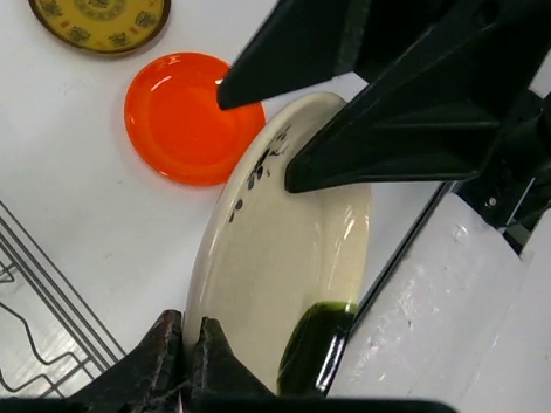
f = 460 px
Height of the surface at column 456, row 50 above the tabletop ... 34.4 centimeters
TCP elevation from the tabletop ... 30.9 centimeters
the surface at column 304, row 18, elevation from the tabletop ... 28.6 centimeters
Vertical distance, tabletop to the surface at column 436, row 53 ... 34.0 centimeters
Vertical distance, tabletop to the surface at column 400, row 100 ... 32.6 centimeters
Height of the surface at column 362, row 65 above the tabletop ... 27.2 centimeters
